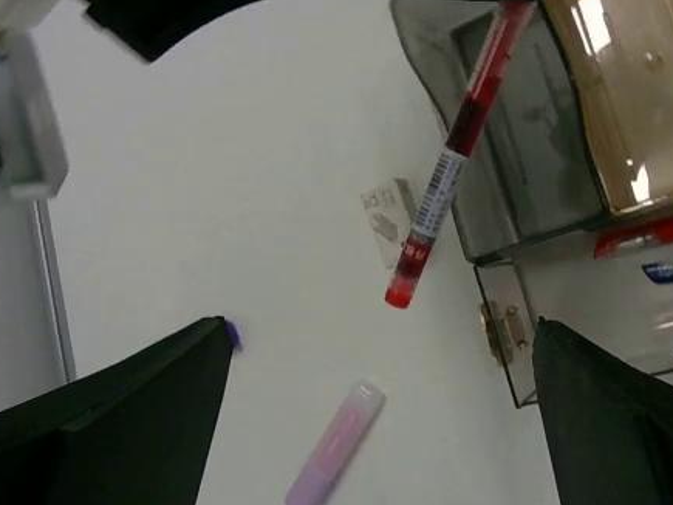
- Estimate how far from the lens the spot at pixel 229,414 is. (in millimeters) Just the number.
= 508
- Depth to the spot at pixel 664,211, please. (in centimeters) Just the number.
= 31.7
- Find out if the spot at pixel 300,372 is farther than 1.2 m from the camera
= nope
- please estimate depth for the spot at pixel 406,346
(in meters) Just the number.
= 0.415
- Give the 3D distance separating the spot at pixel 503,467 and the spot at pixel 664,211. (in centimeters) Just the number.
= 18.6
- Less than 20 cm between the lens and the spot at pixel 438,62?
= nope
